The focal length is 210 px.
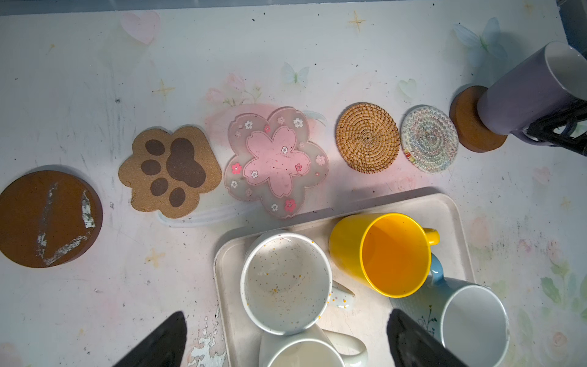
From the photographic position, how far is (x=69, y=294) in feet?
0.821

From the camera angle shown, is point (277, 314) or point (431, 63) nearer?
point (277, 314)

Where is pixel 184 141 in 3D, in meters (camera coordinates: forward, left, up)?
(0.286, 0.143, 0.069)

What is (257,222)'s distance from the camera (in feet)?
0.957

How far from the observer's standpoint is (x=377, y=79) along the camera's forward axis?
342mm

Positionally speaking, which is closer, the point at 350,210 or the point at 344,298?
the point at 344,298

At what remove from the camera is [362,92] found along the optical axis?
1.102ft

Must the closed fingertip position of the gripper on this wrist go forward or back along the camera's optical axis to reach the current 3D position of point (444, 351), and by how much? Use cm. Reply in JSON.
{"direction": "back", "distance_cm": 2.9}

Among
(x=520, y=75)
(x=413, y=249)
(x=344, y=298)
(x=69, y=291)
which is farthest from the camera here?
(x=520, y=75)

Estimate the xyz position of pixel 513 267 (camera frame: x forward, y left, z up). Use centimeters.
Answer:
(35.0, -38.6, -11.5)

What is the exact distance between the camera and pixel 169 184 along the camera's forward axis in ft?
0.906

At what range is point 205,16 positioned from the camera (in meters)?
0.309

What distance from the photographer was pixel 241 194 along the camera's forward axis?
29.1 centimetres

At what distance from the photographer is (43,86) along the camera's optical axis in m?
0.268

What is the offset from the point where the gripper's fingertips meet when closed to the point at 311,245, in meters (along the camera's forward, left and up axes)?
(0.114, -0.024, 0.002)

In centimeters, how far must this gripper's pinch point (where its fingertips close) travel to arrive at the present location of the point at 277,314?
14.5

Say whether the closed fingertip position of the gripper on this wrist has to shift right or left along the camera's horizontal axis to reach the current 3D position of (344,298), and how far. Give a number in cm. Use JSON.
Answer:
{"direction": "right", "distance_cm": 5.8}

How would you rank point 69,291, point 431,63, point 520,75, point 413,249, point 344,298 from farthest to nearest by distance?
1. point 431,63
2. point 520,75
3. point 69,291
4. point 413,249
5. point 344,298

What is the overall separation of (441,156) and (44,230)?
1.850ft

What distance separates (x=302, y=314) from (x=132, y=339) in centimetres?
22.0

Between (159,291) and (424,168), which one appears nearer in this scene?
(159,291)

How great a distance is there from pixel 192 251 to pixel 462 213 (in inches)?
16.84

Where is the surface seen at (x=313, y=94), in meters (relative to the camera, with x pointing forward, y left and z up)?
(0.322, -0.041, 0.146)

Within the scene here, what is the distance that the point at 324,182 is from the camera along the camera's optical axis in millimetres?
312

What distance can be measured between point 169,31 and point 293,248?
1.127ft

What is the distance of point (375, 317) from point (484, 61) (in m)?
0.470

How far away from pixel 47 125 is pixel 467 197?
2.053ft
